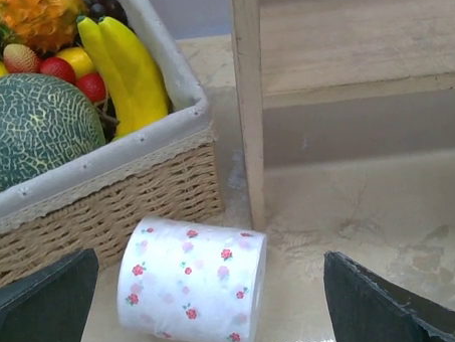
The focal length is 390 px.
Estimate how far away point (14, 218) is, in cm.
30.5
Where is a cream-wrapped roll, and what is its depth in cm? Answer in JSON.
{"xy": [191, 279], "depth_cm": 32.0}
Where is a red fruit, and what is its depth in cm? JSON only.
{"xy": [53, 63], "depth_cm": 43.7}
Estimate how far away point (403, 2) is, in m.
0.302
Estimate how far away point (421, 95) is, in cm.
53.1
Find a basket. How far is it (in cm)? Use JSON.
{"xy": [86, 203], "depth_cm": 34.0}
